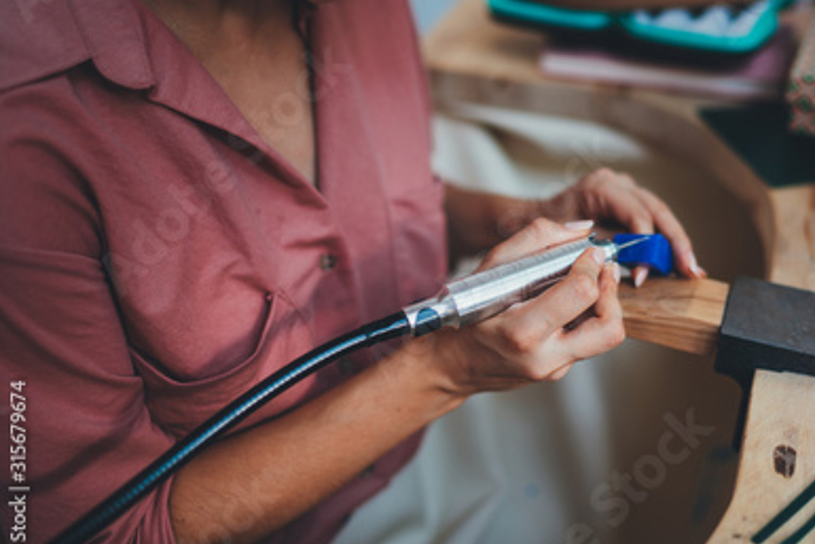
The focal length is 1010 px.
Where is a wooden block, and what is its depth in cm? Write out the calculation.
Position in the image: (676, 312)
Endpoints: (623, 307), (720, 316)
Size in the image = √((720 - 623)² + (316 - 307)²) = 97 px
True size ≈ 6.7 cm
Distance = focal length · true size / size in the image = 1010 · 6.7 / 97 = 69.8 cm
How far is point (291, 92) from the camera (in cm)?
78.0
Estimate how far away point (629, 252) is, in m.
0.70
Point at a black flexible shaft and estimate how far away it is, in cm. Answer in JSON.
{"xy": [206, 437], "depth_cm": 59.1}
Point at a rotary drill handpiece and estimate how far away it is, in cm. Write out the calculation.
Position in the image: (502, 286)
Endpoints: (409, 324), (642, 240)
Size in the image = √((642 - 409)² + (324 - 240)²) = 248 px
True size ≈ 15.3 cm
Distance = focal length · true size / size in the image = 1010 · 15.3 / 248 = 62.3 cm
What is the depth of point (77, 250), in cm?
59.8
